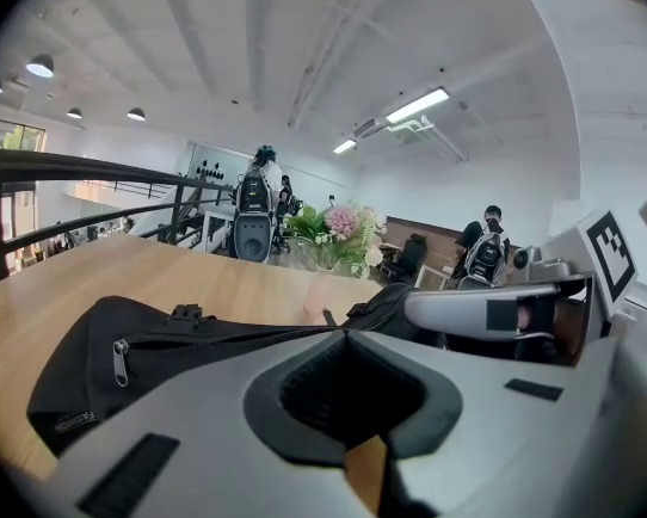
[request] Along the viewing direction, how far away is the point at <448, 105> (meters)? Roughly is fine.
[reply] It's 1.82 meters away.
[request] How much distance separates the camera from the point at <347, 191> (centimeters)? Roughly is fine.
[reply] Roughly 557 centimeters from the viewpoint.
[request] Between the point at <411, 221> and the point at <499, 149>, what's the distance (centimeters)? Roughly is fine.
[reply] It comes to 219 centimeters.
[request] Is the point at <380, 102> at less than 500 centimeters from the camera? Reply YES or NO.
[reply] YES
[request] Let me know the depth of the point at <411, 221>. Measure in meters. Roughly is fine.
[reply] It's 3.55 meters away.
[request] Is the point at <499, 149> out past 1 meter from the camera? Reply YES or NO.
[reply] YES
